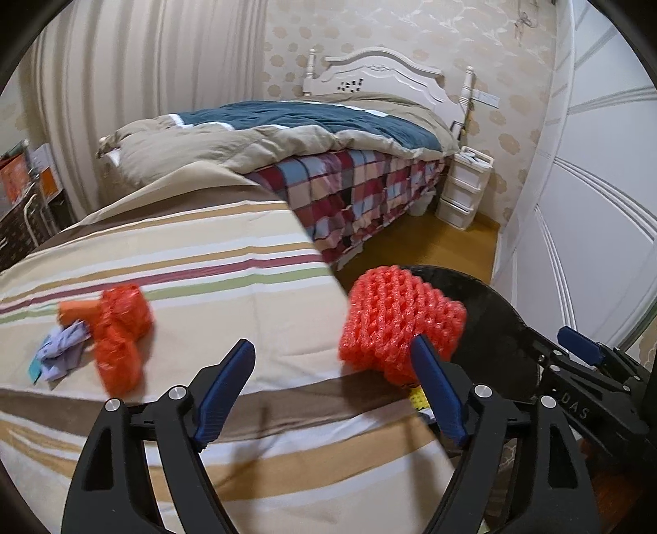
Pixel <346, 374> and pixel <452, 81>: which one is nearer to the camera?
pixel <346, 374>

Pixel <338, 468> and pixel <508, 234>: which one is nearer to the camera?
pixel <338, 468>

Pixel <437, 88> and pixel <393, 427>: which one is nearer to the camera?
pixel <393, 427>

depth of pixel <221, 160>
approximately 14.6 inches

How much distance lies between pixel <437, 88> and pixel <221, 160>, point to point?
approximately 76.3 inches

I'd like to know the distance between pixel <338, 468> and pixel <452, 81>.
approximately 88.1 inches

